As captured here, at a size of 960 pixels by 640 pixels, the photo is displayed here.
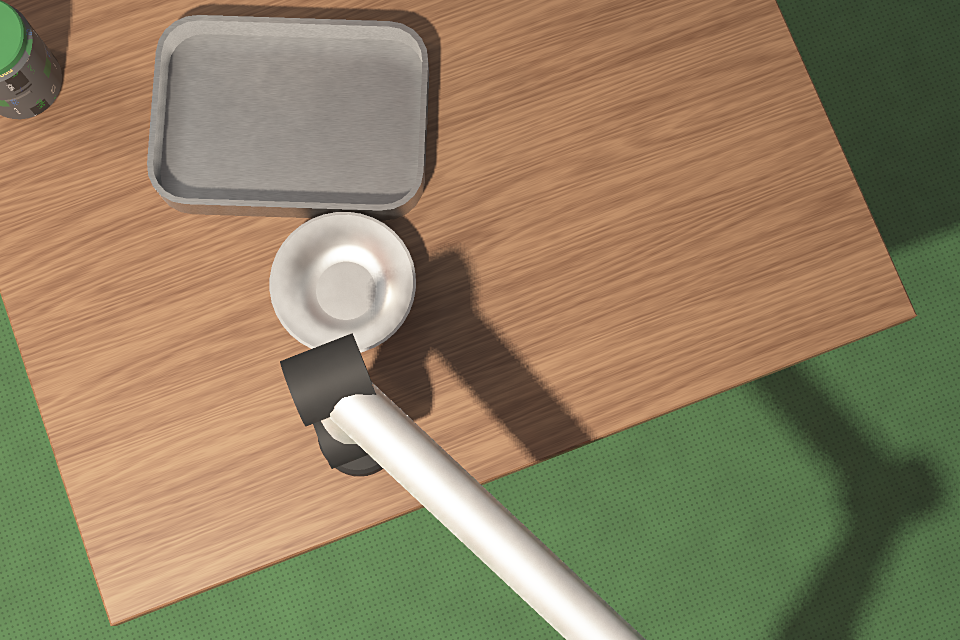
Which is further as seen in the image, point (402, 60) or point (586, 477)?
point (586, 477)

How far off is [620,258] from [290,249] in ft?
1.139

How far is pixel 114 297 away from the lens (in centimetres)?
158.2

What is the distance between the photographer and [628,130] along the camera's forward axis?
1.618m

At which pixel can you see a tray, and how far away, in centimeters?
[289, 117], 161.7 centimeters

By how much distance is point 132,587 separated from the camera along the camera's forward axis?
152.6cm

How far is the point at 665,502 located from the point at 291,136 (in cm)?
91.0

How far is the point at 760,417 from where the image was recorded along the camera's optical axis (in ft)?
7.398

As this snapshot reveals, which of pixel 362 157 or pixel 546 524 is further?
pixel 546 524

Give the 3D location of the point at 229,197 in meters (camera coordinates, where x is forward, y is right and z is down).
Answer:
(1.600, -0.267, -0.130)

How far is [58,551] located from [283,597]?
1.114 feet

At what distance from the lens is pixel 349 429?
130.6 centimetres

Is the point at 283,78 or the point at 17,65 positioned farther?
the point at 283,78

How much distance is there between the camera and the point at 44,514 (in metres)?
2.225

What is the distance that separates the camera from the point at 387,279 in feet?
5.179

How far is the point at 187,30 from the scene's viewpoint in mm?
1616

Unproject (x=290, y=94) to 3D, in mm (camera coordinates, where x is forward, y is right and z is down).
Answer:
(1622, -204, -243)

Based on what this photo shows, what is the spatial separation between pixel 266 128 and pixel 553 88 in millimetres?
312
